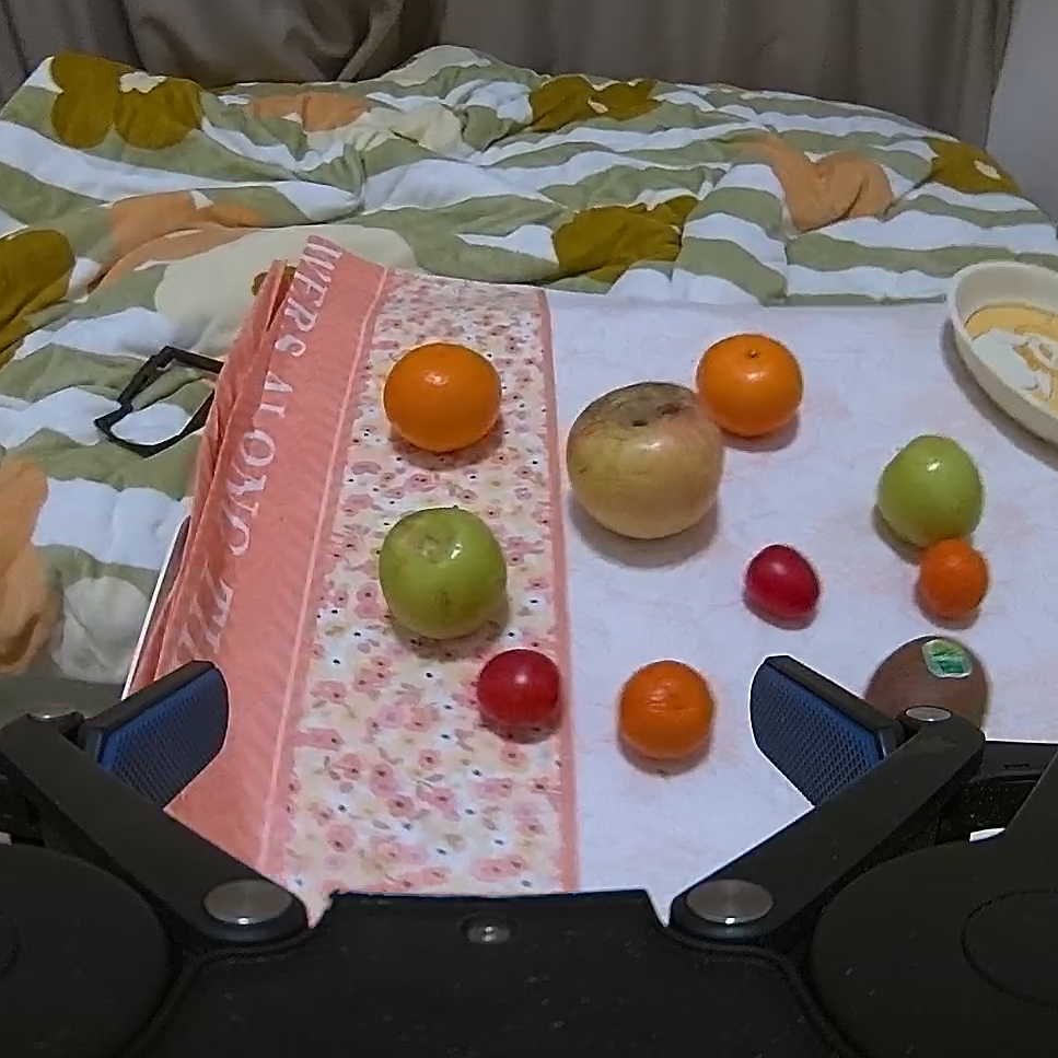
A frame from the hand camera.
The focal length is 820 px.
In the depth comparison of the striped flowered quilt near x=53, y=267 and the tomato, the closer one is the tomato.
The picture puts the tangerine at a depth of 11.3 inches.
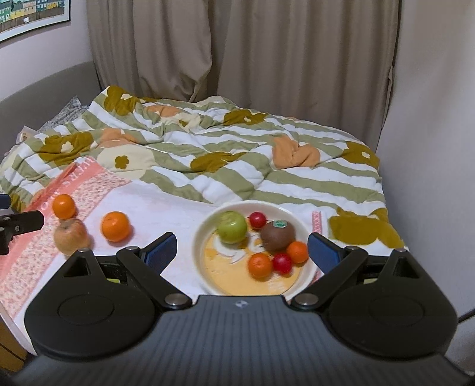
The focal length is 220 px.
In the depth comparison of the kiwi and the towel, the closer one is the kiwi.
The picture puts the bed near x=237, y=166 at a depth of 30.8 inches.
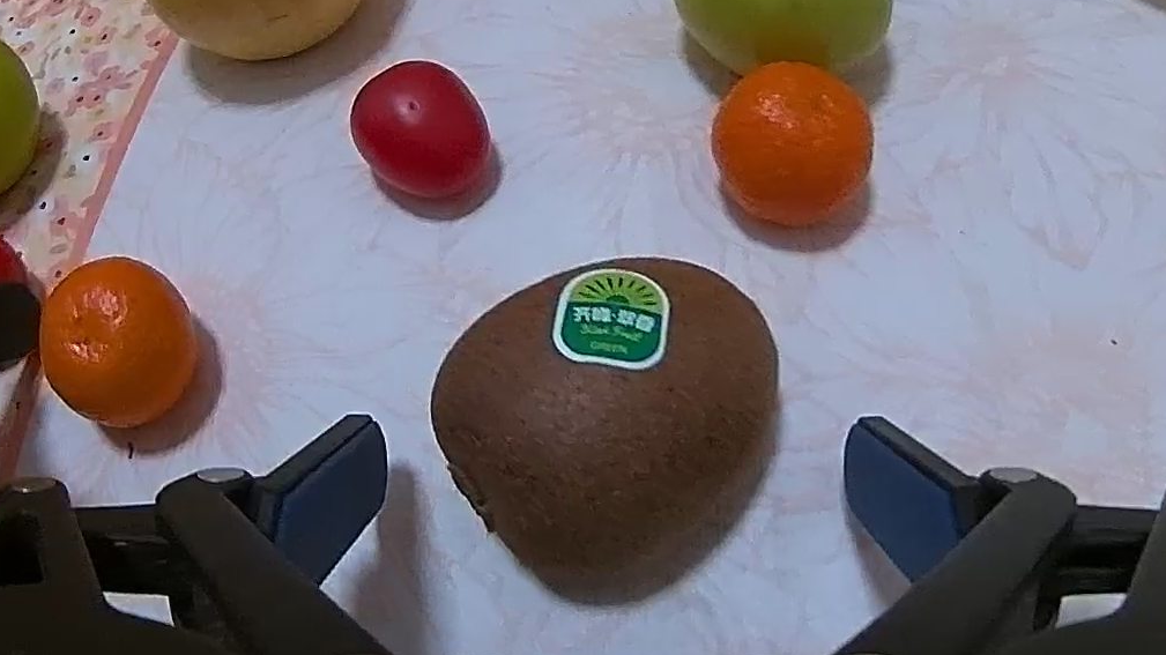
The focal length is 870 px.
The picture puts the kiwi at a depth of 5.2 inches.
